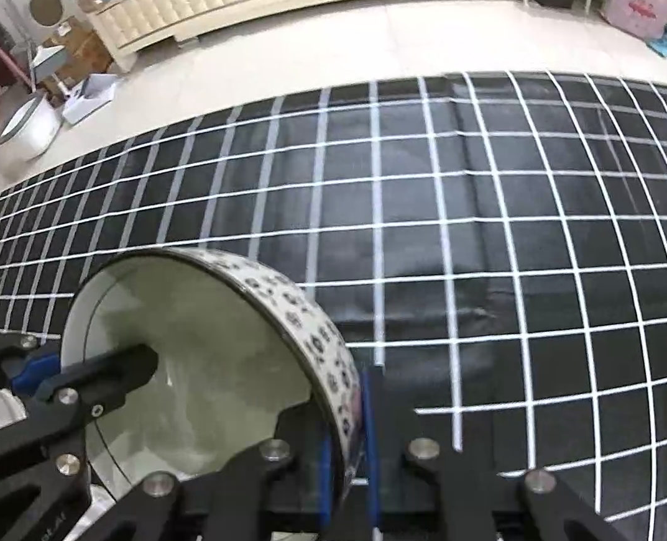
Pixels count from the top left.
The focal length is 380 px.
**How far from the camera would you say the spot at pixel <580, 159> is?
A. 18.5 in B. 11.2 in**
B.

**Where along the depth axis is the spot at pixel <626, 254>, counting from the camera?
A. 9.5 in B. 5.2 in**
A.

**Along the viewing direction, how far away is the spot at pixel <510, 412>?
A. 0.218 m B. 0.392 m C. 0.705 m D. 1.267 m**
A.

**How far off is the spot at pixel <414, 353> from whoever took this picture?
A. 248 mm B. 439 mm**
A.

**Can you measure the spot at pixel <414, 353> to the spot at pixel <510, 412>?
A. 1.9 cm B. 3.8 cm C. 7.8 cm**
C.

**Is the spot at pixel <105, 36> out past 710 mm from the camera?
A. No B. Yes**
B.

